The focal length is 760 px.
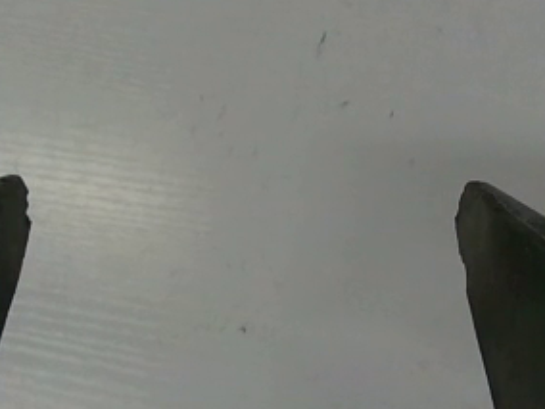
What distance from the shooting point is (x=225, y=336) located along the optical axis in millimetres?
302

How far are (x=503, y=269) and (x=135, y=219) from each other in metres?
0.211

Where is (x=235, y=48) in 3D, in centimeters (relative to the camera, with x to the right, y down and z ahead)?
(-1.6, -6.7, 31.9)

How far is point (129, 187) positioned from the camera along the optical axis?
314 millimetres

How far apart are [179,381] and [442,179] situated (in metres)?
0.129

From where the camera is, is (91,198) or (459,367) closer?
(459,367)

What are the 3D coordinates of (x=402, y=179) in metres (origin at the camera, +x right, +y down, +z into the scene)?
(0.052, -0.010, 0.304)

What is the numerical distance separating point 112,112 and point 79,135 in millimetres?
17

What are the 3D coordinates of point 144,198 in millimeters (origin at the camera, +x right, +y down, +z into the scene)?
(-53, -3, 313)

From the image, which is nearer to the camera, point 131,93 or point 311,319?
point 311,319

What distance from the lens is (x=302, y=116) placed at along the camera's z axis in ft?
1.022

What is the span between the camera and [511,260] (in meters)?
0.120

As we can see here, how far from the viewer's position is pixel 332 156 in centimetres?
30.8

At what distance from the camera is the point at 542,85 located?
30.4 cm

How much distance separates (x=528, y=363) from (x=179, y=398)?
206 mm

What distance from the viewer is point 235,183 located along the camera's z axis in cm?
31.0

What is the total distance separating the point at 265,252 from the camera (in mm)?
305

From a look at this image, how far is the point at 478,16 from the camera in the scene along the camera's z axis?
0.311m

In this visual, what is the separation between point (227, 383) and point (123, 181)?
91 millimetres

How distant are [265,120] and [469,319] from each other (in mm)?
112
